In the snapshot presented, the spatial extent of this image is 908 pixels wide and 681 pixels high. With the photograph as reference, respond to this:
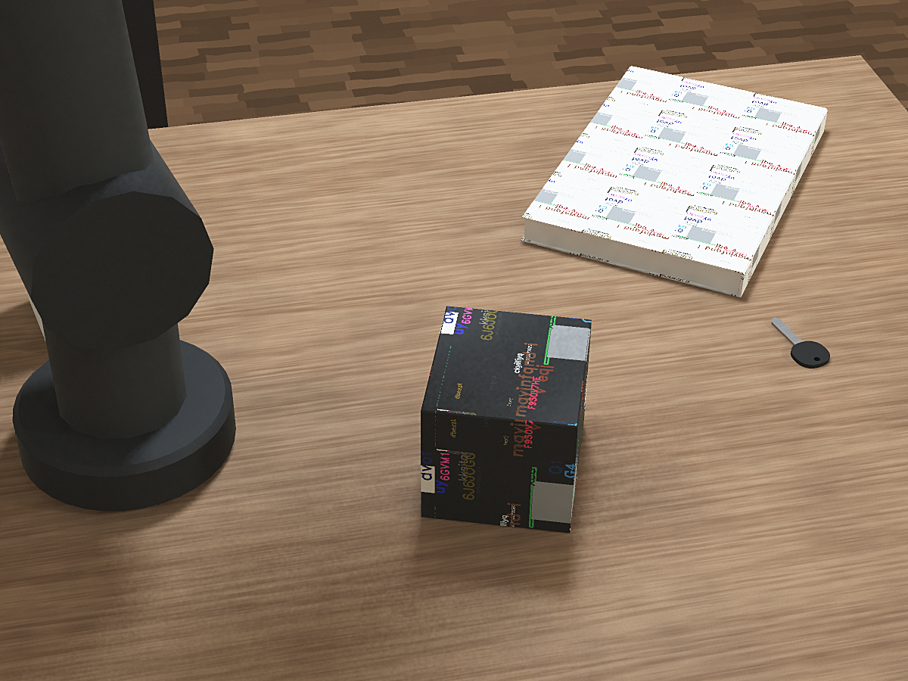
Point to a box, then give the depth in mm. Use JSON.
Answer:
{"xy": [505, 418], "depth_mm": 876}

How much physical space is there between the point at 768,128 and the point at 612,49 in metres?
1.92

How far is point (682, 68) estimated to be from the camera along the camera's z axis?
120.22 inches

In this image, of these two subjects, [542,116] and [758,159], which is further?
[542,116]

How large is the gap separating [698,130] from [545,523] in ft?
1.39

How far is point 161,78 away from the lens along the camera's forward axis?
228.6cm

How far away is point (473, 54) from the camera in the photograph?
10.130 ft

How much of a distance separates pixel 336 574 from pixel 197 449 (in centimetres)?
11.0

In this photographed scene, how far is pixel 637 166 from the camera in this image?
1185 millimetres

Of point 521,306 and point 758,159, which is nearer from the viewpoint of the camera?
point 521,306

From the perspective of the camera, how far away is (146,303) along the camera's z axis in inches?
33.88

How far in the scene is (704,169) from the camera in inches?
46.51

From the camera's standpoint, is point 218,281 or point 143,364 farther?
point 218,281

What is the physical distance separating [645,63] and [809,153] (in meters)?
1.89

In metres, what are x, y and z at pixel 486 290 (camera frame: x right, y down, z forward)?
(0.022, -0.034, 1.100)

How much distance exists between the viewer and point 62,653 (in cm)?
85.2

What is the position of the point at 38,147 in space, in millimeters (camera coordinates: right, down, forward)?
(-206, -95, 806)

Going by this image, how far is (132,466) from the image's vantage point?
35.94 inches
